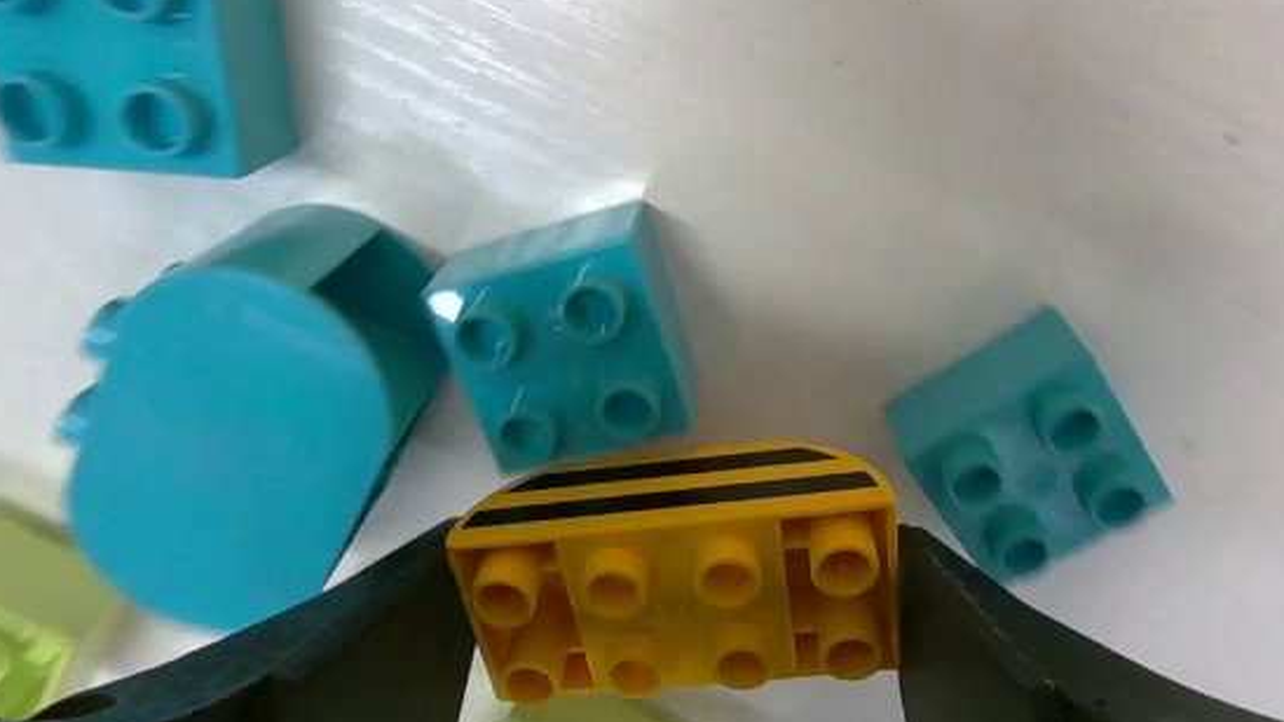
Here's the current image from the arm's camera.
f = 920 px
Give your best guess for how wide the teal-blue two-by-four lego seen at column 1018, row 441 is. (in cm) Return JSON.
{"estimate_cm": 3.1}
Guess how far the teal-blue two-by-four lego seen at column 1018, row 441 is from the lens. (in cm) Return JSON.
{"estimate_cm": 13.7}
